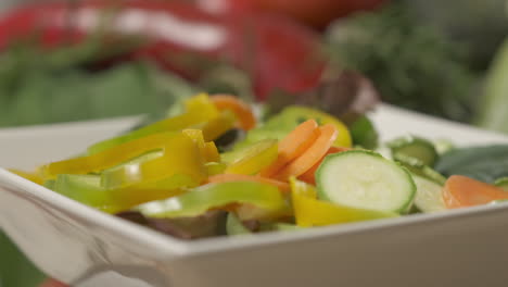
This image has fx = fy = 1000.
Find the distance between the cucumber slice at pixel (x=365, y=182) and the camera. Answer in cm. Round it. 42 cm
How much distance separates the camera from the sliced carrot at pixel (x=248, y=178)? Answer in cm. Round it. 41 cm
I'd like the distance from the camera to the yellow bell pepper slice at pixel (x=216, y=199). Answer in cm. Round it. 39 cm
